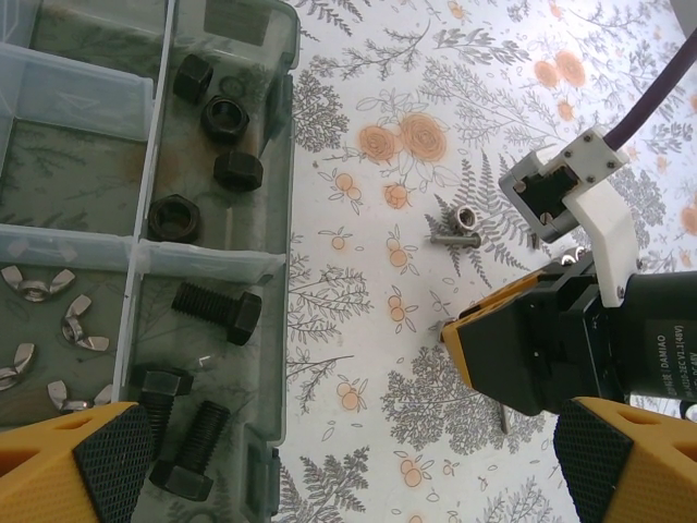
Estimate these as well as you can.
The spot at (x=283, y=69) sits 228 millimetres from the camera.
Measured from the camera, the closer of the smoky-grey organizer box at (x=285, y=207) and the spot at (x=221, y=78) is the smoky-grey organizer box at (x=285, y=207).
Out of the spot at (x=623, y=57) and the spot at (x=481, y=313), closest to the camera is the spot at (x=481, y=313).
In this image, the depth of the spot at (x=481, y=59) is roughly 367 millimetres.
